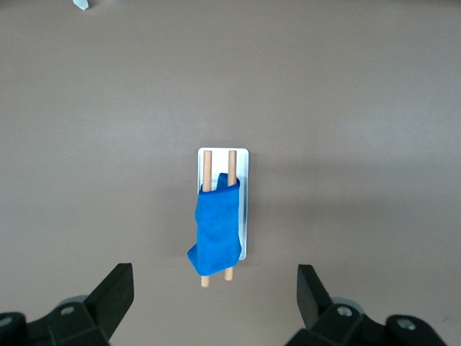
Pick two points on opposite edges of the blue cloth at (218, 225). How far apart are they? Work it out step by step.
True size ≈ 7.9 cm
Edges: (196, 221), (238, 229)
Size in the image = sqrt((238 - 196)^2 + (229 - 221)^2) = 43 px
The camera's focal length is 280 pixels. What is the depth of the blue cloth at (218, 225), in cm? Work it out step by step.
Distance from the camera = focal length * true size / size in the image = 280 * 7.9 / 43 = 51.4 cm
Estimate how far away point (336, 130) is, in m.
0.584
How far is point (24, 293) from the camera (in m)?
0.646
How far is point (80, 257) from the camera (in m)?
0.633
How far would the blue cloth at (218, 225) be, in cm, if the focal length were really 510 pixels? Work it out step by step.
Distance from the camera = focal length * true size / size in the image = 510 * 7.9 / 43 = 93.7 cm
